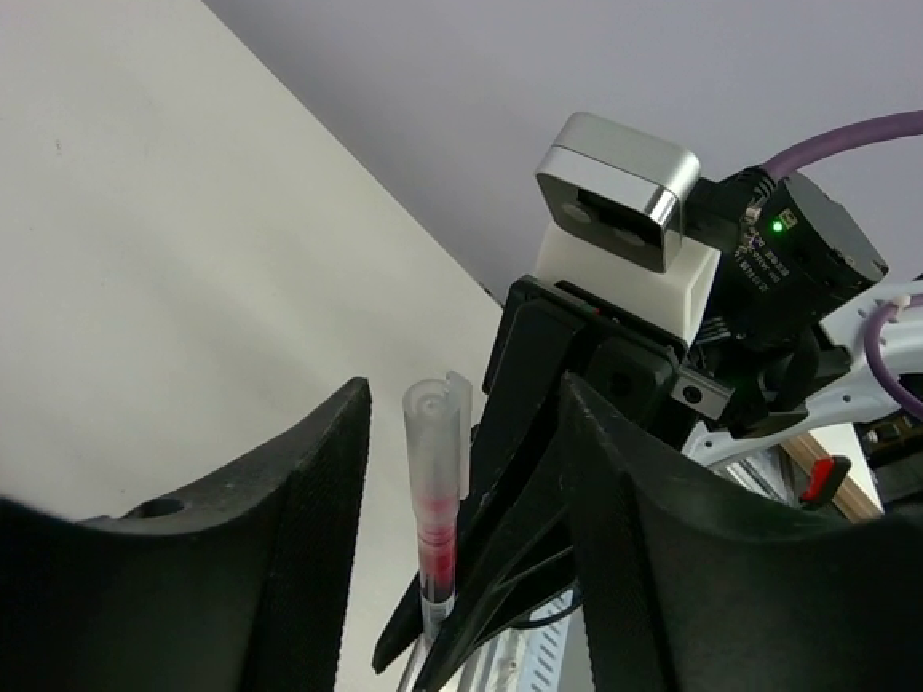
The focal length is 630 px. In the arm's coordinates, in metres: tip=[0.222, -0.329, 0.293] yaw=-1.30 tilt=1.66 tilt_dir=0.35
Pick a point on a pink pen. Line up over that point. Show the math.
Pink pen: pixel (438, 405)
Where the gripper would land: (87, 677)
Offset right in the image ≈ -0.013 m (as if seen from straight overhead; perspective puts the point's pixel right of the landing spot)
Offset up in the image ≈ -0.018 m (as if seen from straight overhead; perspective puts the point's pixel above the landing spot)
Image right, in the arm's axes = (cos(yaw), sin(yaw)) = (cos(-1.30), sin(-1.30)) = (0.267, -0.964)
Image up, in the arm's axes = (-sin(yaw), cos(yaw)) = (0.964, 0.267)
Move = offset right × image right + offset up × image up = -0.013 × (0.267, -0.964) + (-0.018) × (0.964, 0.267) = (-0.021, 0.008) m
New position = tip + move = (0.222, -0.329) + (-0.021, 0.008) = (0.201, -0.321) m
Length of the move = √((-0.021)² + 0.008²) = 0.022 m
Lined up already (within 0.02 m)? 0.022 ≥ 0.02, so no
